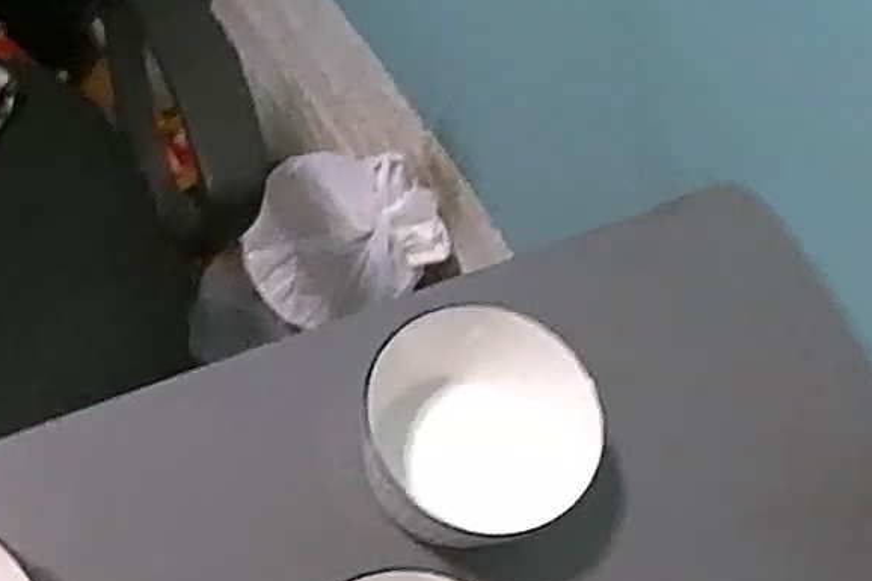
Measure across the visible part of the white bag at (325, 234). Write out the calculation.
True span ≈ 19.3 cm
Endpoints: (245, 263), (432, 196)
Apparent span = √((432 − 245)² + (263 − 196)²) = 199 px
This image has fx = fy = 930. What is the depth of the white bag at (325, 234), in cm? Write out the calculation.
Depth = focal length × true span / apparent span = 930 × 19.3 / 199 = 90.2 cm
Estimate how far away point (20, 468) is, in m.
0.43
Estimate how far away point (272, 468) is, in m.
0.46
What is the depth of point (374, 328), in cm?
49.7
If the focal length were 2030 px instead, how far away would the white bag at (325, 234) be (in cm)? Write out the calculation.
Depth = focal length × true span / apparent span = 2030 × 19.3 / 199 = 196.9 cm
